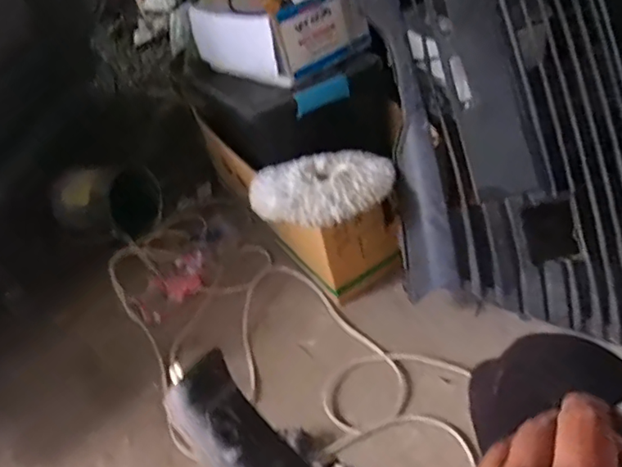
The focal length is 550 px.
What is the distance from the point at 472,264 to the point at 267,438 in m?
0.60

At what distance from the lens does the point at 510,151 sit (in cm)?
80.3

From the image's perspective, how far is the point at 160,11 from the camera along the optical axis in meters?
1.90

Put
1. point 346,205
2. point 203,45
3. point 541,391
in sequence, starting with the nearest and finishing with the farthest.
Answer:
point 541,391, point 346,205, point 203,45

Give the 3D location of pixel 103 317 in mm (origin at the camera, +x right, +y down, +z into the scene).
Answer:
(-440, 178, 1160)

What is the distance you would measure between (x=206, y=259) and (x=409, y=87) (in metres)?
0.53

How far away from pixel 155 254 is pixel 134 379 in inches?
9.82

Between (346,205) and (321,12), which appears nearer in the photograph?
(346,205)

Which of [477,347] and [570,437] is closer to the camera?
[570,437]

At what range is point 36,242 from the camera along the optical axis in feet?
3.70

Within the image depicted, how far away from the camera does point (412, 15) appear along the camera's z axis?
33.95 inches

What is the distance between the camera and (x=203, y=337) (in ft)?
3.15

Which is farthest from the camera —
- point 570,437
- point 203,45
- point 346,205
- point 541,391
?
point 203,45

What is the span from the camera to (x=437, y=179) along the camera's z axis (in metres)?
0.83

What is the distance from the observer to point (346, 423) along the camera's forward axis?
0.84 m

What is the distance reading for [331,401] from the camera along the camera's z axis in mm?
865

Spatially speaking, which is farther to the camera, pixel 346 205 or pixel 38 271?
pixel 38 271

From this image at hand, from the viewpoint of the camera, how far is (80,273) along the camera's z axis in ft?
3.87

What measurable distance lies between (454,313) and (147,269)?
614mm

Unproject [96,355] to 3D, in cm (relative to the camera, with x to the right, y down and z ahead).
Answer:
(-42.5, 24.2, 108.2)

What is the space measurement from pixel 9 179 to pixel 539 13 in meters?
1.01

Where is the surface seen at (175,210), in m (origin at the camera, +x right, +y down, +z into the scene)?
(-0.313, -0.052, 1.263)

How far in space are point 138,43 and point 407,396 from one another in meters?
1.70
